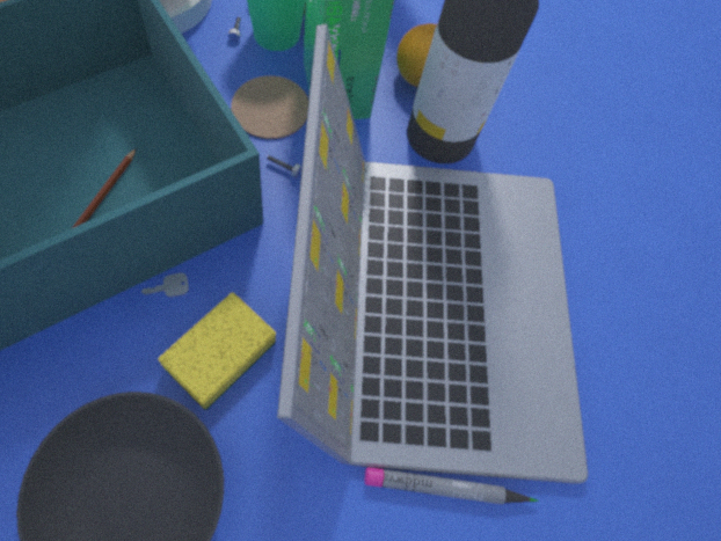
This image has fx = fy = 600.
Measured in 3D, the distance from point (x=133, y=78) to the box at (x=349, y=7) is 27.6 centimeters.
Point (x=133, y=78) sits 64.7 centimeters from the camera.
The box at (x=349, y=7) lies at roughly 51.5 centimeters from the camera.
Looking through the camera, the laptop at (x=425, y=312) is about 56.2 centimeters away.
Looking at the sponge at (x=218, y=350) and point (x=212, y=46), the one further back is point (x=212, y=46).
